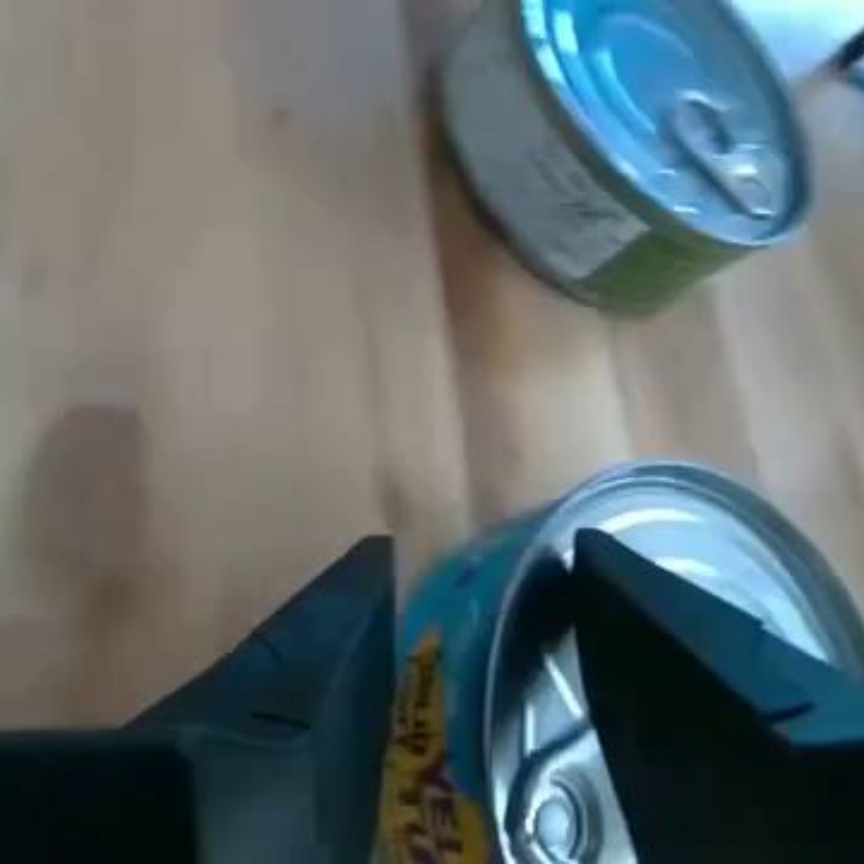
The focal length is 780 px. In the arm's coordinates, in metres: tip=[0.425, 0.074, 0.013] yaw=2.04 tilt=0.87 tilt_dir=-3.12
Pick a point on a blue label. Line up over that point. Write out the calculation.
Blue label: pixel (462, 606)
Where the gripper would land: (498, 566)
Gap right in the picture ≈ -0.005 m
Gap up in the picture ≈ -0.005 m
Picture right, in the arm's axes = (cos(yaw), sin(yaw)) = (cos(2.04), sin(2.04)) = (-0.452, 0.892)
Picture up, in the arm's axes = (-sin(yaw), cos(yaw)) = (-0.892, -0.452)
Move = gap right × picture right + gap up × picture up = -0.005 × (-0.452, 0.892) + (-0.005) × (-0.892, -0.452) = (0.007, -0.002) m
Goal = tip + move = (0.425, 0.074) + (0.007, -0.002) = (0.432, 0.072) m
Distance to move = √(0.007² + (-0.002)²) = 0.007 m
Lined up to begin with (within 0.02 m)? 0.007 < 0.02, so yes
